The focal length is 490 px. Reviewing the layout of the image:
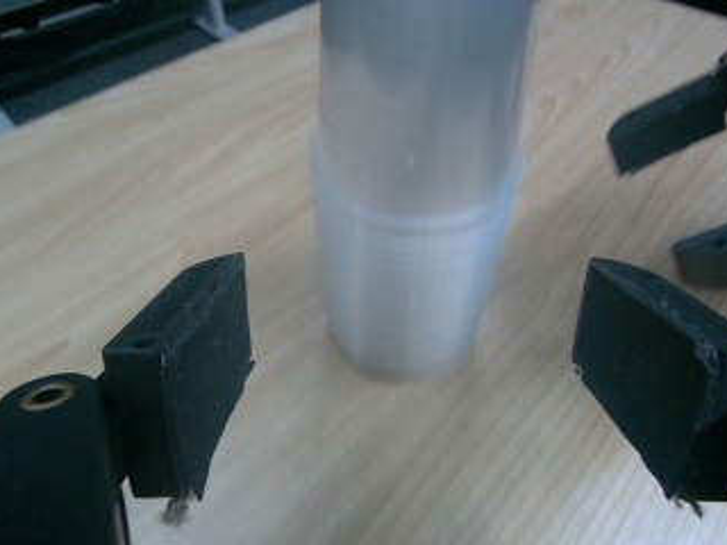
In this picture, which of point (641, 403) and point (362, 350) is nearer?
point (641, 403)

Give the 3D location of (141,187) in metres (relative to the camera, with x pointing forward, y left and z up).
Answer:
(0.305, 0.137, 0.053)

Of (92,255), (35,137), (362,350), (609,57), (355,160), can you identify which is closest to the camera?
(355,160)

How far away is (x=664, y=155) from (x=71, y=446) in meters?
0.21

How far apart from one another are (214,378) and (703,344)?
74 millimetres

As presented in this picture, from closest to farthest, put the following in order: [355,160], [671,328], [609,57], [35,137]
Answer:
1. [671,328]
2. [355,160]
3. [35,137]
4. [609,57]

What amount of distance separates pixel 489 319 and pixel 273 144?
18.6 centimetres

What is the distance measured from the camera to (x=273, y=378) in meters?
0.22

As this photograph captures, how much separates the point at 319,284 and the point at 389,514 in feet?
0.37

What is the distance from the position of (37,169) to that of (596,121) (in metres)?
0.38

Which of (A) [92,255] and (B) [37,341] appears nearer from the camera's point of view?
(B) [37,341]

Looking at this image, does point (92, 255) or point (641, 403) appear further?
point (92, 255)

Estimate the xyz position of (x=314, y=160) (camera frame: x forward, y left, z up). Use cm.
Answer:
(14.7, 1.4, 3.3)

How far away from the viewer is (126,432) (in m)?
0.07

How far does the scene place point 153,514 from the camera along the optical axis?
0.18 m

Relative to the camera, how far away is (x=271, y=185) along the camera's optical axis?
0.998 ft

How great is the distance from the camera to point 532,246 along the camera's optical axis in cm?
26.7

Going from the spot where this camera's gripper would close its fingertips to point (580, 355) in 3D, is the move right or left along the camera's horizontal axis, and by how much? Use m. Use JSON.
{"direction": "right", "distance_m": 0.032}

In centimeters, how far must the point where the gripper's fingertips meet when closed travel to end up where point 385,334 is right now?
7.1

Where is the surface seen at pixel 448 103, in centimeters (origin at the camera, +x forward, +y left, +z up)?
(11.9, -2.1, 4.1)

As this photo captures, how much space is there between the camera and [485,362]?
223 millimetres

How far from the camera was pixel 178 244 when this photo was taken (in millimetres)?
273

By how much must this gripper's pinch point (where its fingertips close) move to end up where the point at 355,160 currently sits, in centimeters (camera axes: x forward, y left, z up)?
(1.8, 1.3, 3.8)

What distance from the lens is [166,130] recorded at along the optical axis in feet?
1.12

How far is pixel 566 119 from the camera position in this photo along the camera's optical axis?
34.3 cm

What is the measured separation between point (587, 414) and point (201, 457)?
17.9 centimetres

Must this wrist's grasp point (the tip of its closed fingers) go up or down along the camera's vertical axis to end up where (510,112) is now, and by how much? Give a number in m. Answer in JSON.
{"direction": "up", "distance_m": 0.053}
